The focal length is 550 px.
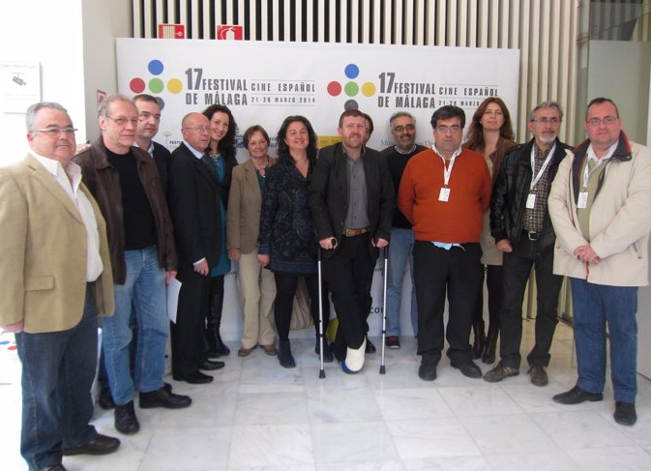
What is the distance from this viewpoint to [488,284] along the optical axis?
4.18 meters

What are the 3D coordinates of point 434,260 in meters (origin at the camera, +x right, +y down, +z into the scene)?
(0.76, 0.17, 3.82)

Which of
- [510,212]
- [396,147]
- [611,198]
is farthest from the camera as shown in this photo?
[396,147]

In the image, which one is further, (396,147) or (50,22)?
(396,147)

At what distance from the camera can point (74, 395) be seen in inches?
107

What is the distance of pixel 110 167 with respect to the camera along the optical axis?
9.48 feet

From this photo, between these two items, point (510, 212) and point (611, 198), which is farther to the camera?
point (510, 212)

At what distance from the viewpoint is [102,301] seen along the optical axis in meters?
2.73

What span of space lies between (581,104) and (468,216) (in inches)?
91.9

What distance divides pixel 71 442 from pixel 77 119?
6.47 ft

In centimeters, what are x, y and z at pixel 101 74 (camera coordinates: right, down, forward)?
(-163, -116, 401)

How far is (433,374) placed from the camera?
3871mm

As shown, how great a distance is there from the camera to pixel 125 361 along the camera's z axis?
3070 mm

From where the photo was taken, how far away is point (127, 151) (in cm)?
301

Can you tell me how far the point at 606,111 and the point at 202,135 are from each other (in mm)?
2447

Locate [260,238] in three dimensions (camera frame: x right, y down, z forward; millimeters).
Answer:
(-480, 22, 4089)

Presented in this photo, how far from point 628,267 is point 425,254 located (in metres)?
1.26

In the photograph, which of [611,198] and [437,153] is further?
[437,153]

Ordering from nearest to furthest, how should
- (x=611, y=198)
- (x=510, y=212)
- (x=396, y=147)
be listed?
(x=611, y=198), (x=510, y=212), (x=396, y=147)

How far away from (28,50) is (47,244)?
5.67ft

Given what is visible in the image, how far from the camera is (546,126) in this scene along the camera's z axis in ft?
11.8

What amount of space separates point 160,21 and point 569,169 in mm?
3599

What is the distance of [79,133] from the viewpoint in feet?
11.6
